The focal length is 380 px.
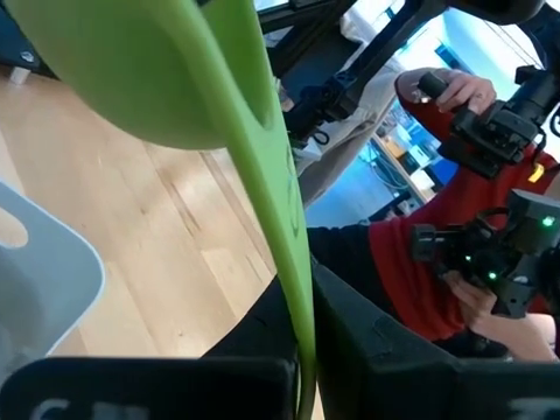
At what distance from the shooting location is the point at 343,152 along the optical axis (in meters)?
1.298

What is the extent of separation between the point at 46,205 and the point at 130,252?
2.74 inches

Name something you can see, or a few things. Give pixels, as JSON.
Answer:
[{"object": "bowl", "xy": [152, 70]}]

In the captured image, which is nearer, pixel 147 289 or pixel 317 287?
pixel 317 287

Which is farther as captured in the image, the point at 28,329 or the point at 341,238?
the point at 341,238

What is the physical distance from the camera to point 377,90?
1186 millimetres

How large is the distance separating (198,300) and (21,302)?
0.498ft

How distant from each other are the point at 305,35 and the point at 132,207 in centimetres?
33.7

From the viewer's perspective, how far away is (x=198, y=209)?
410mm

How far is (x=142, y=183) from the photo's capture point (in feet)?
1.198

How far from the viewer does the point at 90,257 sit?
0.172 m

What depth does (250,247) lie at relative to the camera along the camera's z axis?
17.41 inches

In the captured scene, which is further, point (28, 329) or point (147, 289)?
point (147, 289)

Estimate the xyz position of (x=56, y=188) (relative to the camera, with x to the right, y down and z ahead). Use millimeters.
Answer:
(-172, -17, 283)

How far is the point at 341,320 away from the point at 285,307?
12mm

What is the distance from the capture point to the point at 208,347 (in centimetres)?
30.0

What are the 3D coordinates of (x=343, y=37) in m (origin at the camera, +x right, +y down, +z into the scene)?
(0.208, -0.567, 1.255)

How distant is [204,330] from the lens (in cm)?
30.9
